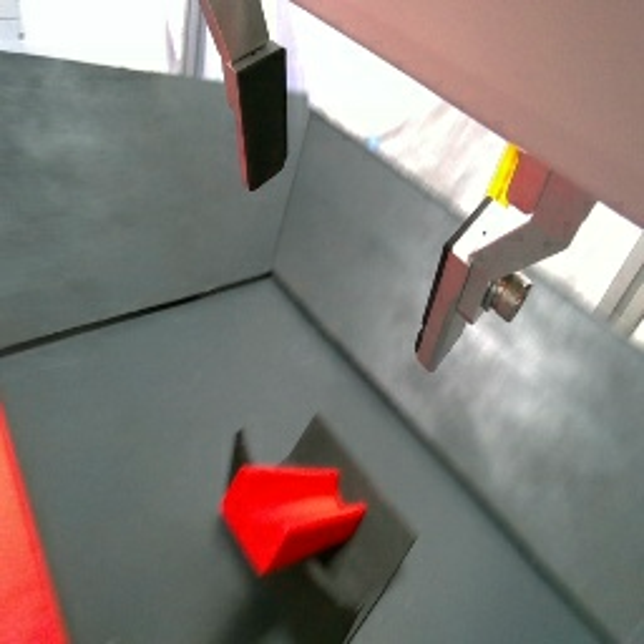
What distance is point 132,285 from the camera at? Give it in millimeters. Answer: approx. 432mm
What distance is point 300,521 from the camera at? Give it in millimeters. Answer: approx. 219mm
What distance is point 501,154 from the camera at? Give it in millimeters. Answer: approx. 554mm
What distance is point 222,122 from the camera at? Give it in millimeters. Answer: approx. 524mm
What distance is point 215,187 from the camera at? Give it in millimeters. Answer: approx. 510mm
